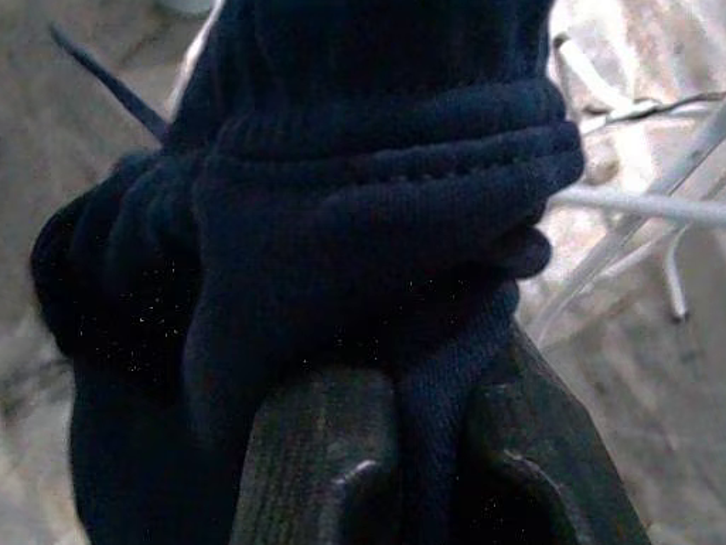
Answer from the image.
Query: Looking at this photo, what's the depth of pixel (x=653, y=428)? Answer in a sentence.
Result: The camera is separated from pixel (x=653, y=428) by 105.8 centimeters.
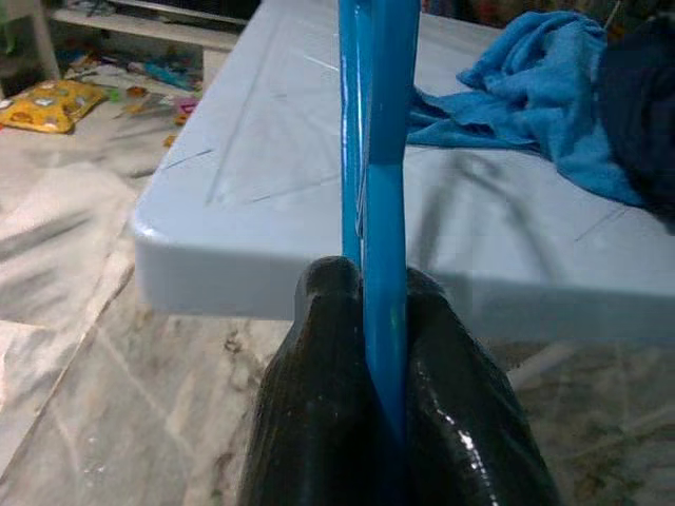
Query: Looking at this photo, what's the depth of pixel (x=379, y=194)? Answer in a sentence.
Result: The camera is separated from pixel (x=379, y=194) by 7.1 centimeters.
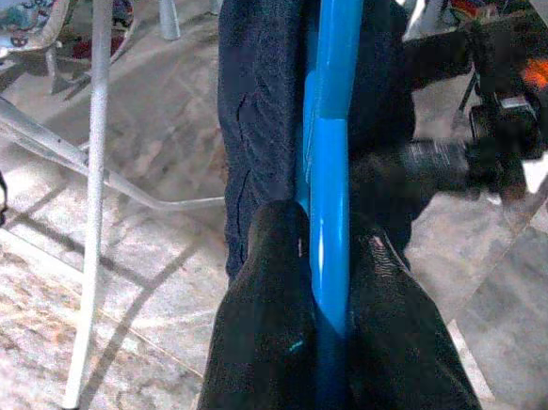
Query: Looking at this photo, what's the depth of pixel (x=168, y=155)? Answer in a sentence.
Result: The camera is separated from pixel (x=168, y=155) by 118.0 centimeters.
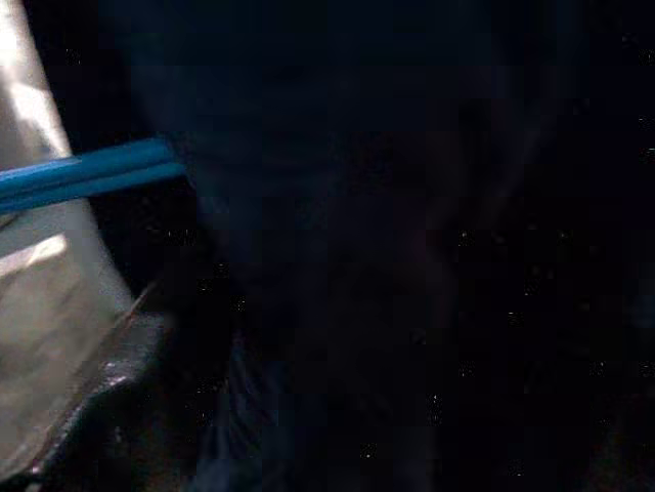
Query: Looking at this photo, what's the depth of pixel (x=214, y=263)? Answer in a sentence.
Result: The camera is separated from pixel (x=214, y=263) by 7.3 centimeters.
